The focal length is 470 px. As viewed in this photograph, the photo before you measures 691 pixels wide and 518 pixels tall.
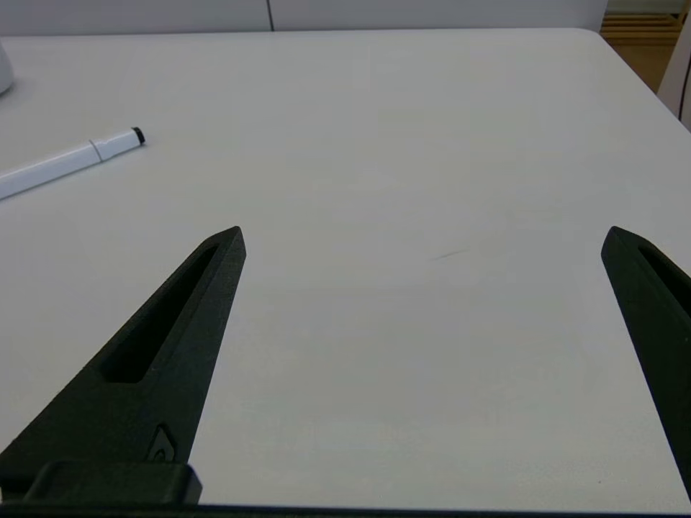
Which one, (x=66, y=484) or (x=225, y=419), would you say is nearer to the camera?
(x=66, y=484)

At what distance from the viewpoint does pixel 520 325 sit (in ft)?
0.902

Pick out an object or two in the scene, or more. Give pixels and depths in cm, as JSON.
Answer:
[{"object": "marker", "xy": [29, 176], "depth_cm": 38.4}]

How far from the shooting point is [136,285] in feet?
1.034

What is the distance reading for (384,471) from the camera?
0.226 meters

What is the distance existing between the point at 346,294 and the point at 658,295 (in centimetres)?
21.4

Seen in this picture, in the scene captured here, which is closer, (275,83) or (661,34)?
(275,83)

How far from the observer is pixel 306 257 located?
12.73 inches

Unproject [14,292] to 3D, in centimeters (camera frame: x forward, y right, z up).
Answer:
(31.8, -21.5, -2.2)

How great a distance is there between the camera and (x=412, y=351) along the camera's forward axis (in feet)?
0.880

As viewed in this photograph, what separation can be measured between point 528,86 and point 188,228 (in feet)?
1.208

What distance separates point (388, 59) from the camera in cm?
53.4

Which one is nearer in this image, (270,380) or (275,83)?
(270,380)

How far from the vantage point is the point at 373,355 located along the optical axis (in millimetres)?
269

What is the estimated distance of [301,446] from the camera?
0.238 metres

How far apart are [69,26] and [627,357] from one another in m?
0.718

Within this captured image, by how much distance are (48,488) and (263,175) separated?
1.115 feet

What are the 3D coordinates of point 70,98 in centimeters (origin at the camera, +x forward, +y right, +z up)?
(49.4, -27.9, 16.5)
